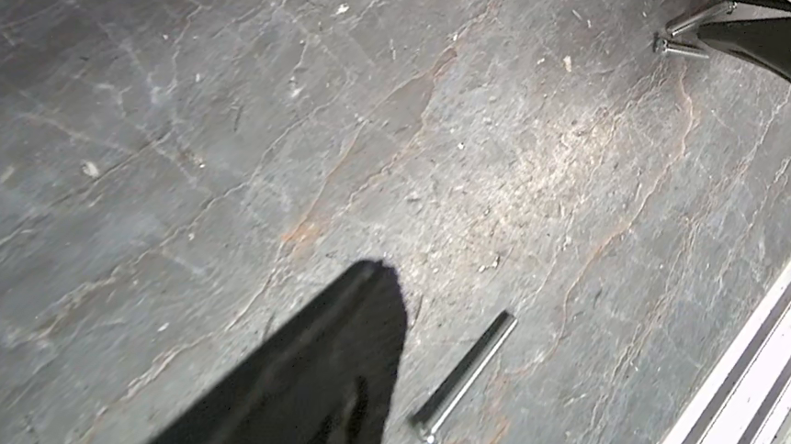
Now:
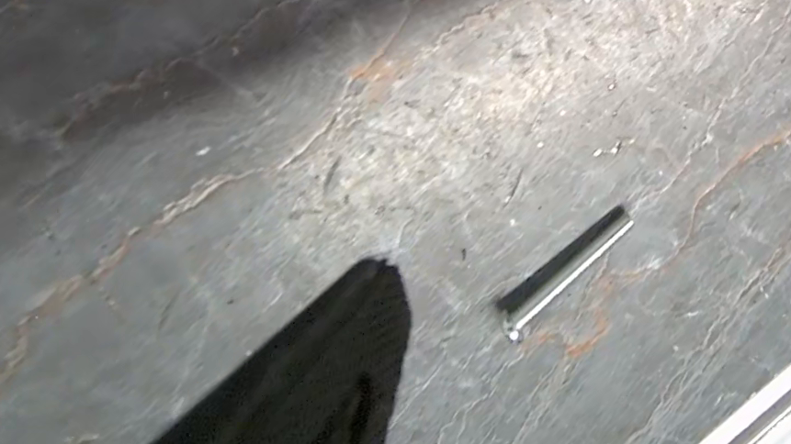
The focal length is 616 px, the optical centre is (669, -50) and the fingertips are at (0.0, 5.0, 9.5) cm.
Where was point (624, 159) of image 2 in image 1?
[503, 269]
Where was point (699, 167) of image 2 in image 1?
[564, 265]
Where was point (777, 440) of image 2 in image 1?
out of view
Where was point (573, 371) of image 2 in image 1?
out of view
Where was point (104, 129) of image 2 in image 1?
[82, 323]
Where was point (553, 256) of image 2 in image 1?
[455, 366]
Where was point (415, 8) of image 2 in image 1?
[330, 177]
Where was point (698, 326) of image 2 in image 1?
[584, 408]
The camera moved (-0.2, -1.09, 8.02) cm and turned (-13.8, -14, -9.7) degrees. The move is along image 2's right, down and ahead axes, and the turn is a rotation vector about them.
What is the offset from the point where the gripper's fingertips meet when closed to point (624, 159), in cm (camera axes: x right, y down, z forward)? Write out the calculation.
In image 1: (503, 269)
Lens distortion: small, but non-square pixels can throw off triangulation
Depth: about 17.7 cm
Right of the camera: about -1.3 cm
Down from the camera: about 5.6 cm
From the fingertips = (right, down, depth) - fingertips = (-1.3, 5.6, 17.7) - (0.0, 5.0, 9.5) = (-1.3, 0.6, 8.2) cm
Between the fingers? no
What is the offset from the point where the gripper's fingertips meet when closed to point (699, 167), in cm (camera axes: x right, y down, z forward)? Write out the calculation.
In image 1: (564, 265)
Lens distortion: small, but non-square pixels can throw off triangulation
Depth: about 19.0 cm
Right of the camera: about 0.9 cm
Down from the camera: about 6.3 cm
From the fingertips = (right, down, depth) - fingertips = (0.9, 6.3, 19.0) - (0.0, 5.0, 9.5) = (0.9, 1.3, 9.5) cm
Between the fingers? no
